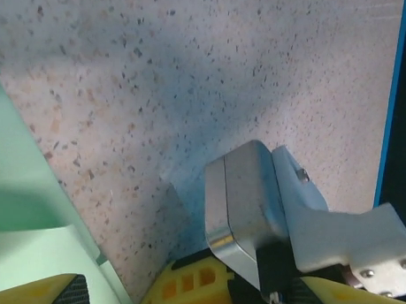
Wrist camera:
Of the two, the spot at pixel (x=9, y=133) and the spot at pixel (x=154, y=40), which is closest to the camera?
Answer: spot at pixel (x=9, y=133)
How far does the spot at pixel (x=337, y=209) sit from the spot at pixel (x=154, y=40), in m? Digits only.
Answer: 0.36
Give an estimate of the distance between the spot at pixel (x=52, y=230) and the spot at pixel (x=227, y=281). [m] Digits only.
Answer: 0.08
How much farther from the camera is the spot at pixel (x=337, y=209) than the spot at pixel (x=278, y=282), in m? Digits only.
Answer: 0.34
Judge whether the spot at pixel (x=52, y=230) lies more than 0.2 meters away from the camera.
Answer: nope
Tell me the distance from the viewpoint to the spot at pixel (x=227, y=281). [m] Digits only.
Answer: 0.16
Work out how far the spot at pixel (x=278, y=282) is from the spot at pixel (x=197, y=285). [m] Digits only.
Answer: 0.08
